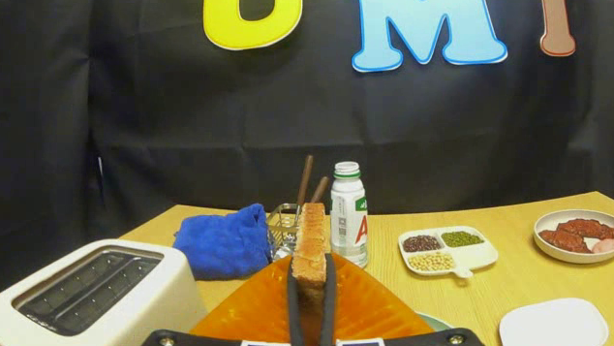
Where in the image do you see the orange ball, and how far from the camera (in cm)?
The camera can't see the orange ball from here.
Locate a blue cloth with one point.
(225, 242)
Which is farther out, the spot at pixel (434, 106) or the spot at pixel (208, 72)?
The spot at pixel (208, 72).
